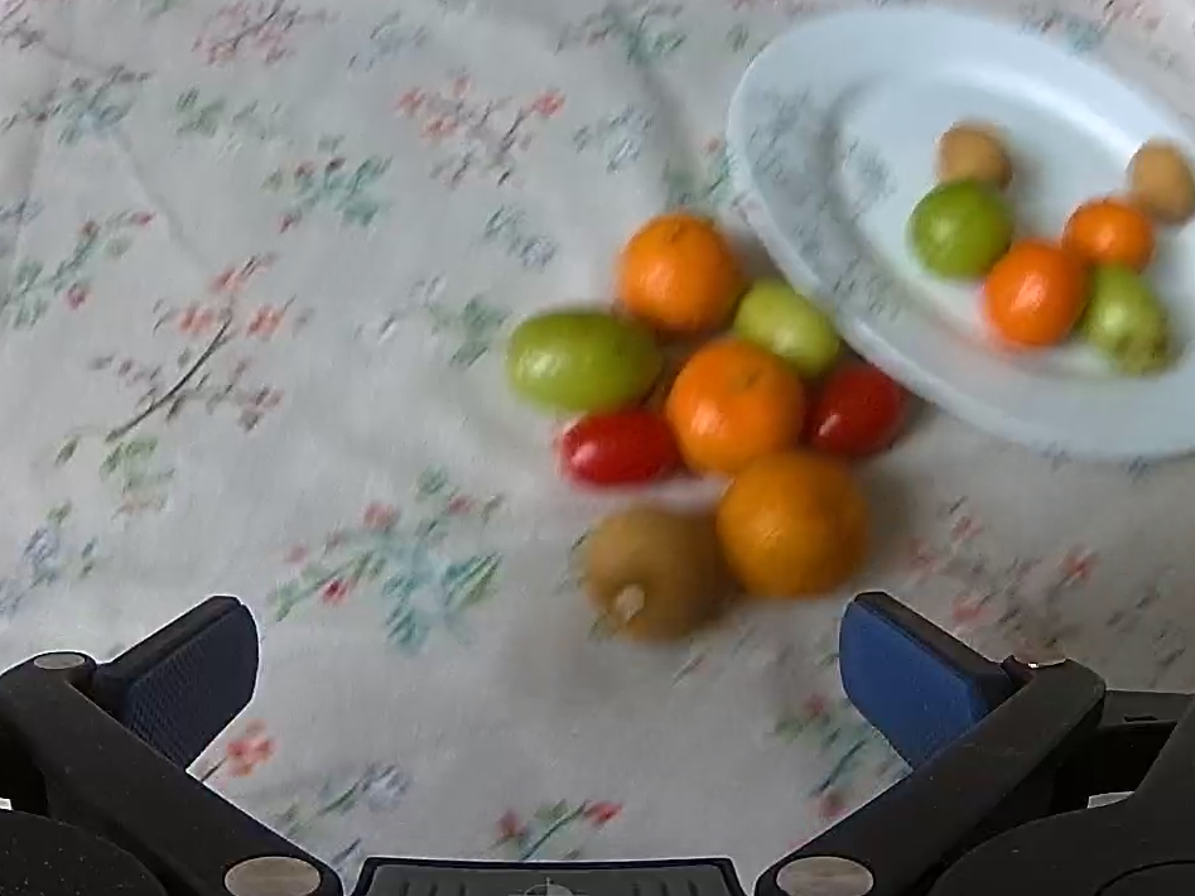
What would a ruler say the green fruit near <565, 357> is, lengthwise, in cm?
4 centimetres
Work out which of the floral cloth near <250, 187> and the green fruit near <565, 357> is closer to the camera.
The green fruit
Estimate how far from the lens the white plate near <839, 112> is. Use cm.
30 centimetres
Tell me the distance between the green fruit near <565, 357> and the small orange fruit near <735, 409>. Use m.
0.04 metres
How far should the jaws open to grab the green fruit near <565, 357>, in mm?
24 millimetres
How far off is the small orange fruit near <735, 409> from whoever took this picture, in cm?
22 centimetres
